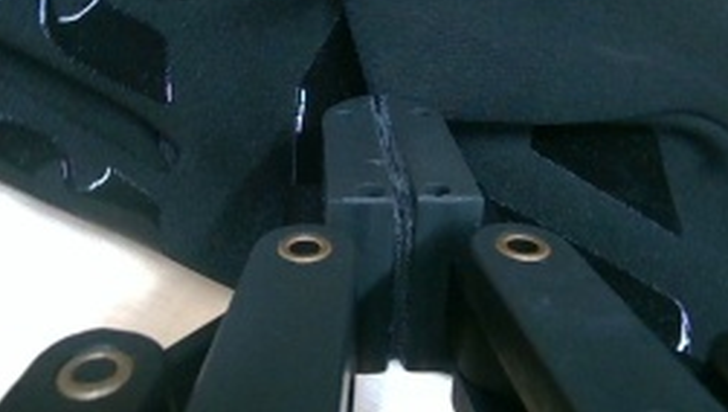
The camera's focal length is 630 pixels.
Of the surface at (601, 175) and the surface at (433, 239), the lower depth value goes to the surface at (433, 239).
From where the picture was taken, the surface at (558, 76) is about 112 mm away.
The depth offset of the surface at (337, 140) relative to the surface at (250, 329) is 31 mm.
The estimated depth of the surface at (433, 123) from the camera is 99 mm.
